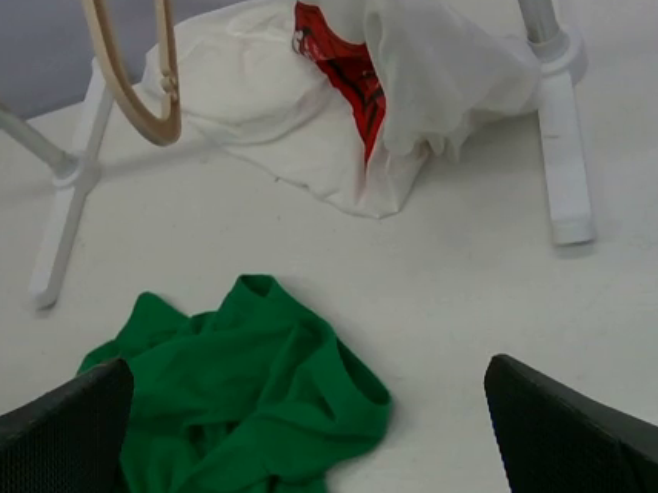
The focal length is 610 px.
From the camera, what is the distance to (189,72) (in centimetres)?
73.5

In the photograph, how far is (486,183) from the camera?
0.52m

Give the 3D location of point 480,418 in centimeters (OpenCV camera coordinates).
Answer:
(11.0, 12.6, 43.7)

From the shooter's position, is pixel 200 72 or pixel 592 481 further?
pixel 200 72

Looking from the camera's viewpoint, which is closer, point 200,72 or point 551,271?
point 551,271

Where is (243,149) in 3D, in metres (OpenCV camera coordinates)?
(-0.093, -0.105, 0.666)

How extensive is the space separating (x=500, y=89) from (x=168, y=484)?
15.71 inches

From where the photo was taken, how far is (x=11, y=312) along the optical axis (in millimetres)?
714

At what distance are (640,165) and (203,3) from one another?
0.54 metres

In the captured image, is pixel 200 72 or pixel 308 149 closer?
pixel 308 149

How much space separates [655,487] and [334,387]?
1.245 feet

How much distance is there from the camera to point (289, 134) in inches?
25.09

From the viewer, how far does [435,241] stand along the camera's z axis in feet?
1.70

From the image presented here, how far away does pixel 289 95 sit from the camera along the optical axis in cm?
64.8

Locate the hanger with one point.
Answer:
(159, 135)

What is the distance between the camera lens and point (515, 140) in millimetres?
532

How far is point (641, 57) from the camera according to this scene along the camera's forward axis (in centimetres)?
51.8

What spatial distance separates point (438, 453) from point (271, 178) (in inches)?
12.91
